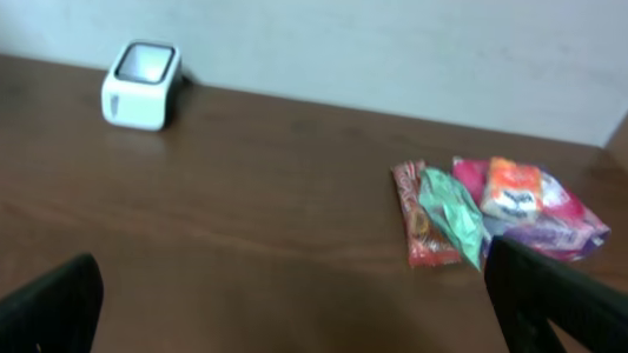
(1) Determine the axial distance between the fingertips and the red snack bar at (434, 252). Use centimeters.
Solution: 24.3 cm in the pointing direction.
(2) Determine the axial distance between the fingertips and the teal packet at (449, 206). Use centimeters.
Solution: 27.7 cm in the pointing direction.
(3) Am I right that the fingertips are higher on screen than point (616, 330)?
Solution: Yes.
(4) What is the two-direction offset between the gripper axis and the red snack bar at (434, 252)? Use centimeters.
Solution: The gripper should go 15.7 cm right and 20.2 cm down.
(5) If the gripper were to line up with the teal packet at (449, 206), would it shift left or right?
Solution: Should be right.
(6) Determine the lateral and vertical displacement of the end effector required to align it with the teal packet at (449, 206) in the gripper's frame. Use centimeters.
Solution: The sideways and vertical offset from the gripper's axis to the teal packet at (449, 206) is 18.0 cm right and 16.8 cm down.
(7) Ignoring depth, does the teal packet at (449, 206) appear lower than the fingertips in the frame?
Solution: No.
